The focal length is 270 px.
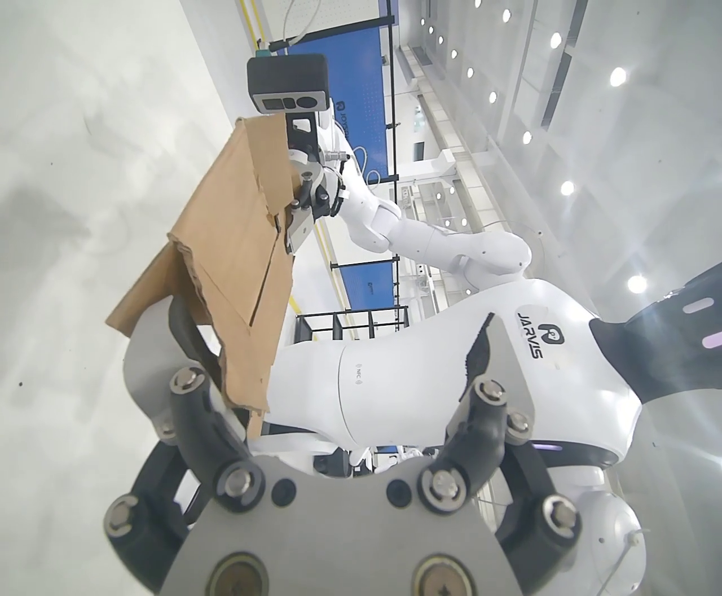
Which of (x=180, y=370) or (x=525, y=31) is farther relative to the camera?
(x=525, y=31)

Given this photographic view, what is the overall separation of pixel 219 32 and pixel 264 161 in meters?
2.48

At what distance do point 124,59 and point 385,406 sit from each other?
607 mm

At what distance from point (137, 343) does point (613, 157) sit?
486.3 cm

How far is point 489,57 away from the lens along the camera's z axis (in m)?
4.60

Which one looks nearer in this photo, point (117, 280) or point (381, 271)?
point (117, 280)

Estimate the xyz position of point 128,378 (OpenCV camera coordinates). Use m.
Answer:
(-0.064, 0.022, 0.077)

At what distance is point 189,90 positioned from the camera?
42.9cm

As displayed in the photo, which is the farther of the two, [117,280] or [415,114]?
[415,114]

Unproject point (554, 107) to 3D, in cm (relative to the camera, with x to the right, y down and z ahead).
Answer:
(315.5, -294.8, 380.0)

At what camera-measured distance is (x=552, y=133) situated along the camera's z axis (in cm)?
383.7

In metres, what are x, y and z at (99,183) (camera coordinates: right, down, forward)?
(-0.261, -0.127, 0.269)

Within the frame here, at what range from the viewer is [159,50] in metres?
0.36

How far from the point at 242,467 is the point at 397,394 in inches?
16.82

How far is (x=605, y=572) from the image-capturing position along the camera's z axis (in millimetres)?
250

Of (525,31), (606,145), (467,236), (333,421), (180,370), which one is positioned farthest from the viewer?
(525,31)

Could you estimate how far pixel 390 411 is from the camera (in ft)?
1.50

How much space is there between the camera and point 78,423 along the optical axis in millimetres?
228

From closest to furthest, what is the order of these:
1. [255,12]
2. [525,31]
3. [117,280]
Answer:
1. [117,280]
2. [255,12]
3. [525,31]

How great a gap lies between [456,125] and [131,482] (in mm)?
7434

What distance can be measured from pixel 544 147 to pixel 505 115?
3.539 feet

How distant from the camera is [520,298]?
0.41 m

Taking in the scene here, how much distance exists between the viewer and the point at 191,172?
0.43 metres
